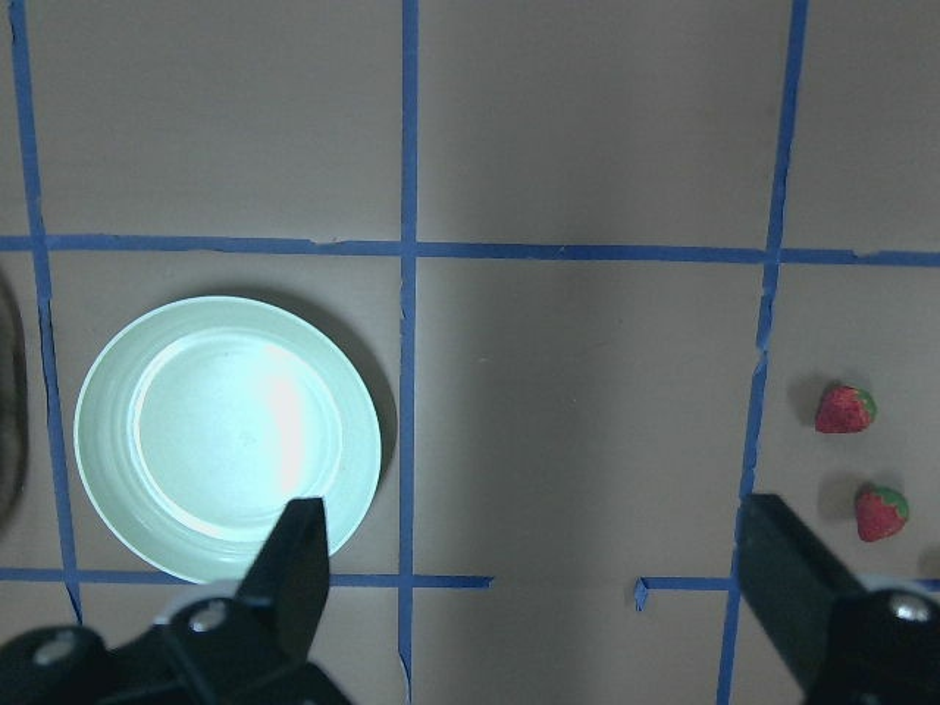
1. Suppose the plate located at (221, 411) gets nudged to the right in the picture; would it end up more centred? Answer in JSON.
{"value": "yes"}
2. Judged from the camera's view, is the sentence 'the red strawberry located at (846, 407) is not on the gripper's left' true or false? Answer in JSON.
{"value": "true"}
